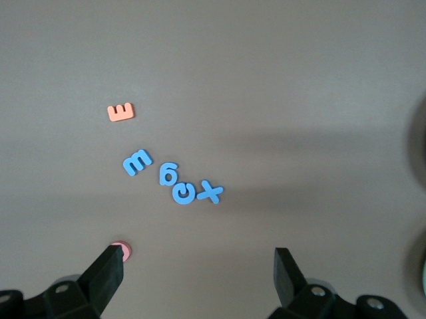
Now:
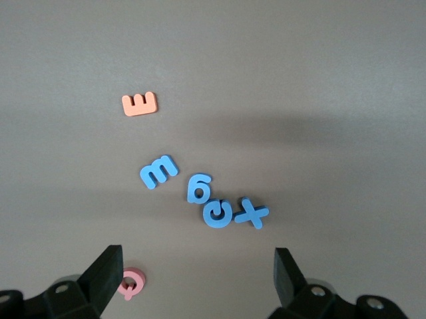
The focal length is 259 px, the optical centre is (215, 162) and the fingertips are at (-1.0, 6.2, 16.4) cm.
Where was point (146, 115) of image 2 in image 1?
[126, 120]
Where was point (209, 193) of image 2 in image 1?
[176, 177]
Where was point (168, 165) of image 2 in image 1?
[144, 156]
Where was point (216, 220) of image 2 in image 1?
[183, 198]
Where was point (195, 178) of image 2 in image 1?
[165, 166]
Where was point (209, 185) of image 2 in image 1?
[176, 170]
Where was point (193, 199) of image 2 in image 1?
[164, 182]
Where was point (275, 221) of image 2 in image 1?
[229, 197]
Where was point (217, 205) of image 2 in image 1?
[183, 186]
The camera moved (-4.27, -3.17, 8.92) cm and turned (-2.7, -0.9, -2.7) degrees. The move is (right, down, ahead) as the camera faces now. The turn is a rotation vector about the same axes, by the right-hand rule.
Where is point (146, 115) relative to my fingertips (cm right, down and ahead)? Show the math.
In image 1: (126, 120)
Lens distortion: small
Without the rotation = (126, 120) rotated by (2.7, 0.9, 2.7) degrees = (132, 104)
Disparity in x = 132 - 146 = -14 px
Pixels from centre = 132 - 215 = -83 px
Depth = (focal length * move right - pixels from centre * move ahead) / disparity = (259 * (-4.27) - (-83) * 8.92) / (-14) = (-1105.93 - (-740.36)) / (-14) = -365.57 / (-14) = 26.1 cm
Right of the camera = (x - centre x) * depth / focal length = (146 - 215) * 26.1 / 259 = -7.0 cm
Down from the camera = (y - centre y) * depth / focal length = (115 - 162) * 26.1 / 259 = -4.7 cm
Offset = (right, down, depth) - fingertips = (-7.0, -4.7, 26.1) - (-1.0, 6.2, 16.4) = (-6.0, -10.9, 9.7) cm
Between the fingers? no
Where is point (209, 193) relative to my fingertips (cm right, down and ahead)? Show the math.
In image 1: (176, 177)
Lens distortion: small
Without the rotation = (176, 177) rotated by (2.7, 0.9, 2.7) degrees = (180, 163)
Disparity in y = 163 - 193 = -30 px
Pixels from centre = 163 - 162 = 1 px
Depth = (focal length * move down - pixels from centre * move ahead) / disparity = (259 * (-3.17) - 1 * 8.92) / (-30) = (-821.03 - 8.92) / (-30) = -829.95 / (-30) = 27.7 cm
Right of the camera = (x - centre x) * depth / focal length = (209 - 215) * 27.7 / 259 = -0.6 cm
Down from the camera = (y - centre y) * depth / focal length = (193 - 162) * 27.7 / 259 = 3.3 cm
Offset = (right, down, depth) - fingertips = (-0.6, 3.3, 27.7) - (-1.0, 6.2, 16.4) = (0.4, -2.9, 11.3) cm
Between the fingers? no
